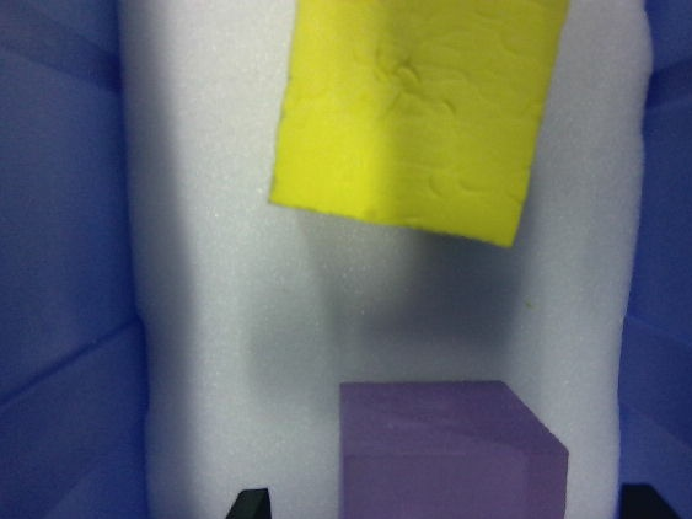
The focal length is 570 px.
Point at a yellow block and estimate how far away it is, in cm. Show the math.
Location: (414, 113)
Edges: (288, 78), (539, 124)
Size in the image = √((539 - 288)² + (124 - 78)²) = 255 px
Actual size ≈ 5.7 cm
Distance = focal length × actual size / size in the image = 570 × 5.7 / 255 = 12.7 cm
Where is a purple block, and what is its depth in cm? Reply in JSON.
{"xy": [454, 481], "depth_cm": 14.6}
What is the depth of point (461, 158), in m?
0.131
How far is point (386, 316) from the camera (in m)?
0.195
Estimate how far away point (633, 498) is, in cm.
13.2
